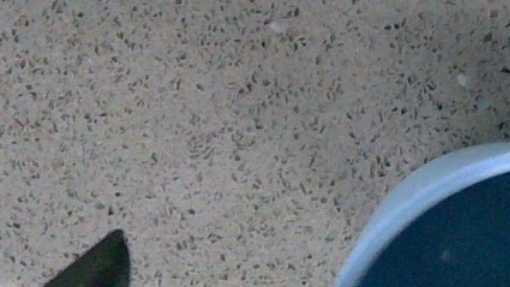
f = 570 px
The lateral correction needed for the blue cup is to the right.
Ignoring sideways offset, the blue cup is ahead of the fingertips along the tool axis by 0.055 m.
